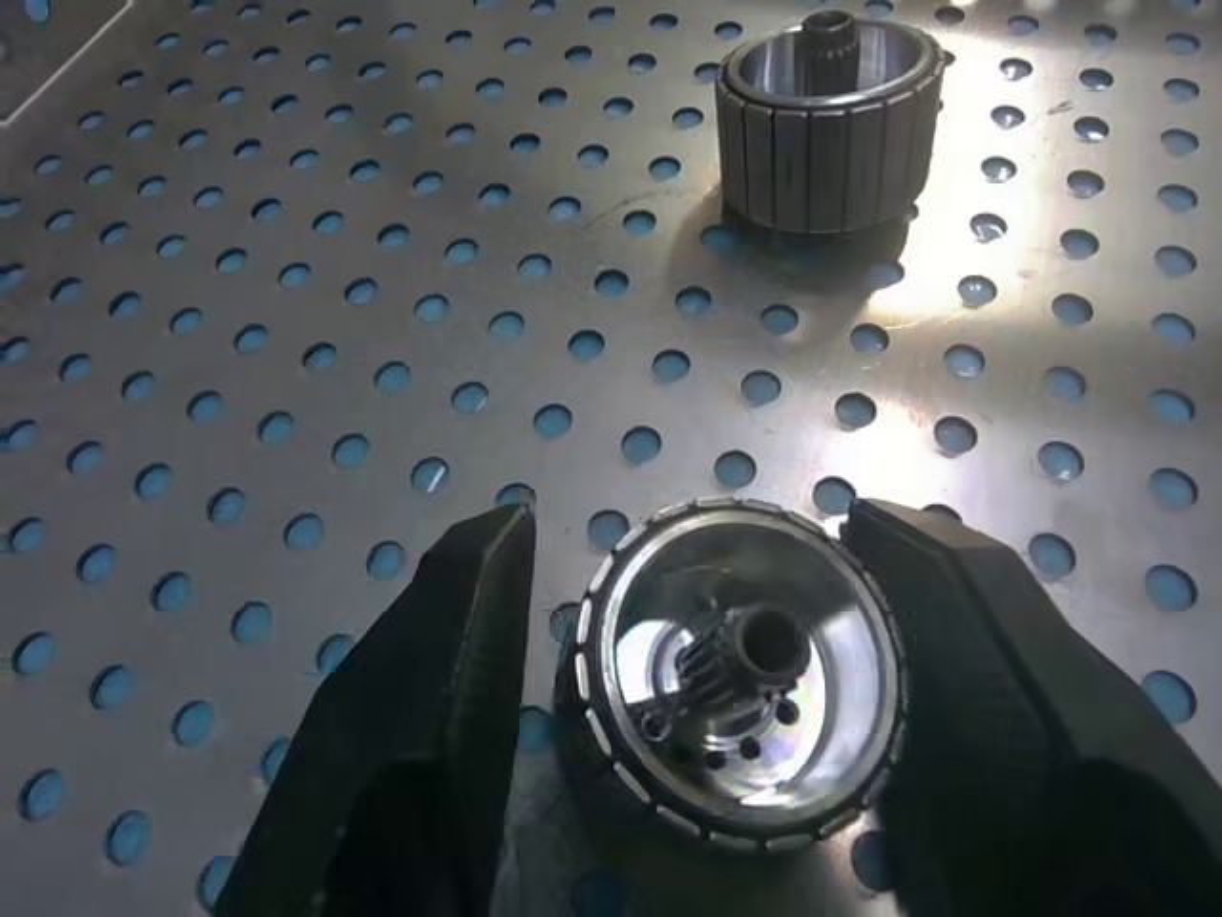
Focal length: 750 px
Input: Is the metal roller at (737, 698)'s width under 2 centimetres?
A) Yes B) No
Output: B) No
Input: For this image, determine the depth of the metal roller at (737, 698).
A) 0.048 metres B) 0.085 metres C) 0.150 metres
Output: B) 0.085 metres
